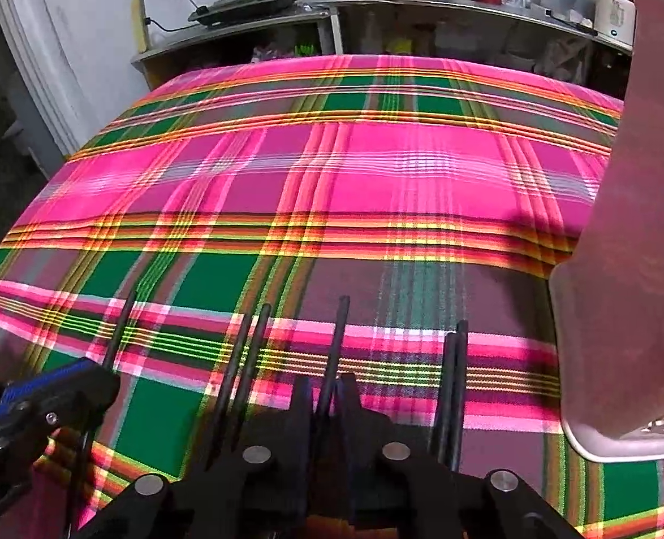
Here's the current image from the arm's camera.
Tell me how far into the scene the spot at pixel (x=133, y=56) sits, measured from the camera. In inches, please. Format: JSON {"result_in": 37.6}
What is the depth value of the spot at pixel (x=507, y=383) in inches? Format: JSON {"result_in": 4.6}
Which is closer to the camera if you compare the spot at pixel (x=157, y=429) and the spot at pixel (x=177, y=65)? Format: JSON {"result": "spot at pixel (x=157, y=429)"}
